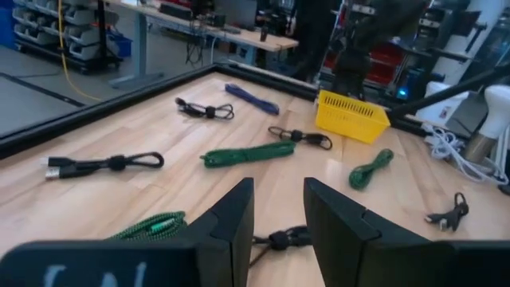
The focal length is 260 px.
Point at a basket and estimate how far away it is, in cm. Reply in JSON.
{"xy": [349, 116], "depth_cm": 53.4}
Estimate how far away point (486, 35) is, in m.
3.39
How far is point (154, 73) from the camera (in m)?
3.07
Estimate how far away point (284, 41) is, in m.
2.22
